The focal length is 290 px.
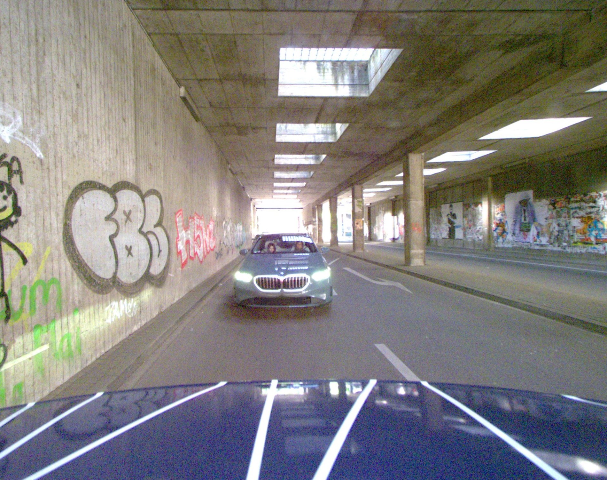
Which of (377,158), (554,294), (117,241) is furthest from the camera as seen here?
(377,158)

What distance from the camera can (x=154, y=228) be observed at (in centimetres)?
501

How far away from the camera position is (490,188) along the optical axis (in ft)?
61.6

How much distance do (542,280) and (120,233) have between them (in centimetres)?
1104

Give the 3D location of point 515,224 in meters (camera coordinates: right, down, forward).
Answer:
(11.45, -0.89, 17.31)

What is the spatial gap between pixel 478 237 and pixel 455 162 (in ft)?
22.7

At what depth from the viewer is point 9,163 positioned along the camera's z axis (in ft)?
6.98

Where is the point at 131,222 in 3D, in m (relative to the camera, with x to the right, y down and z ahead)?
(-2.63, -0.26, 4.14)

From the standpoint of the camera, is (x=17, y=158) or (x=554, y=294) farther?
(x=554, y=294)

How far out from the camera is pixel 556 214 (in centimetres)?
1493

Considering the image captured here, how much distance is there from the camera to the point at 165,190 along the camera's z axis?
557cm

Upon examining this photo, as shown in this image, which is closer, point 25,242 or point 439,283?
point 25,242

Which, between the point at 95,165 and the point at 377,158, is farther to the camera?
the point at 377,158

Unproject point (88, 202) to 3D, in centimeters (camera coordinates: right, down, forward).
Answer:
(-253, -44, 314)

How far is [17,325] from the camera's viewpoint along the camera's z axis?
219 centimetres

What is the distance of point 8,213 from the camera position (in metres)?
2.13

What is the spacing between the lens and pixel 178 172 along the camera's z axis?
251 inches

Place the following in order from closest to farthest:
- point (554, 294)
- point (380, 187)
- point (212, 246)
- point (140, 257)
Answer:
1. point (140, 257)
2. point (554, 294)
3. point (212, 246)
4. point (380, 187)

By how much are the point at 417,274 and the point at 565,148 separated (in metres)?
9.99

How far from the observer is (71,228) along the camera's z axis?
9.29ft

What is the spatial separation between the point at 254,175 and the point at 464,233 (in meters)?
15.2

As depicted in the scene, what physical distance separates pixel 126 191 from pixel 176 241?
2.30 meters

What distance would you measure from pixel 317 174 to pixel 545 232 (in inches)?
456
